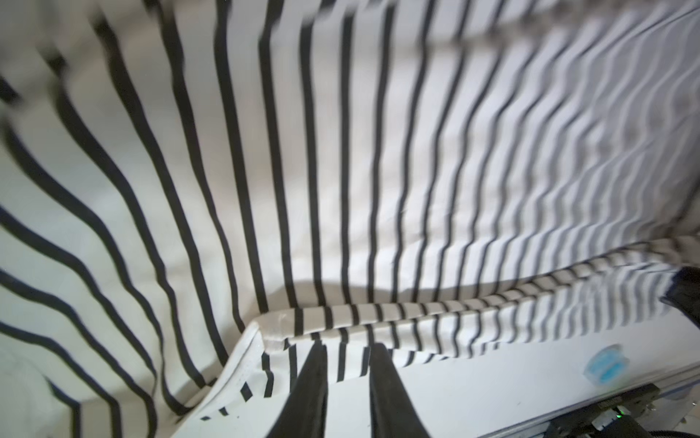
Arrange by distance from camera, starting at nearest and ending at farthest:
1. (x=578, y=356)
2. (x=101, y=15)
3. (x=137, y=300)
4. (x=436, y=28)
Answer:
(x=101, y=15)
(x=436, y=28)
(x=137, y=300)
(x=578, y=356)

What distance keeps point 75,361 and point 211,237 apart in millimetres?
116

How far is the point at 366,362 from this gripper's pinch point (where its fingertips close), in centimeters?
13.0

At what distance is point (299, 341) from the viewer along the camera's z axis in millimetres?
177

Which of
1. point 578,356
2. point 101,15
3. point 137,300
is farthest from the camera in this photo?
point 578,356

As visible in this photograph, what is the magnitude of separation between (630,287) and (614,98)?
0.691 feet

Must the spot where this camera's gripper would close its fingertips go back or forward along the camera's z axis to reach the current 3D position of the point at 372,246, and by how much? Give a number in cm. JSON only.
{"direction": "forward", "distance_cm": 7.0}

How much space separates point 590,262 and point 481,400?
183 millimetres

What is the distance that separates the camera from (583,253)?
217mm

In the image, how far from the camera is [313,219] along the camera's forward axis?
5.77 inches

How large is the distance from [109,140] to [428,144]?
0.522 feet

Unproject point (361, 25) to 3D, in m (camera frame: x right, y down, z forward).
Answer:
(0.006, -0.084, 0.114)

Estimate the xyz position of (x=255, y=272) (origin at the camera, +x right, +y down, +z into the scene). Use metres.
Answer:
(-0.058, 0.032, 0.152)

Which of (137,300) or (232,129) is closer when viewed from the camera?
(232,129)

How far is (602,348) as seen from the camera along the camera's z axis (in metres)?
0.296

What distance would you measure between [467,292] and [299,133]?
17.7 centimetres

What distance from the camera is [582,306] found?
0.817ft

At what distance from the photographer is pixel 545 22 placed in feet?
0.432

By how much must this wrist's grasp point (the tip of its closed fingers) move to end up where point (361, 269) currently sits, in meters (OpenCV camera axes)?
(0.010, -0.018, 0.075)

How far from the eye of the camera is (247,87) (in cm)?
11.3

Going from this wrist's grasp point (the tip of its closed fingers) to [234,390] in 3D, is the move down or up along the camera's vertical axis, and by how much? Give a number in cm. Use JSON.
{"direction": "down", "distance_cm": 7.2}

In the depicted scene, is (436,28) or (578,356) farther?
(578,356)

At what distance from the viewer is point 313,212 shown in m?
0.145

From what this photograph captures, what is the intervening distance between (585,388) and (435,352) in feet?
0.980

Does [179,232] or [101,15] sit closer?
[101,15]

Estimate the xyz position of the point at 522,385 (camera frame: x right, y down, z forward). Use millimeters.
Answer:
(207, 186, 290)

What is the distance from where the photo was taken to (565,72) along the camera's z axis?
14.6cm
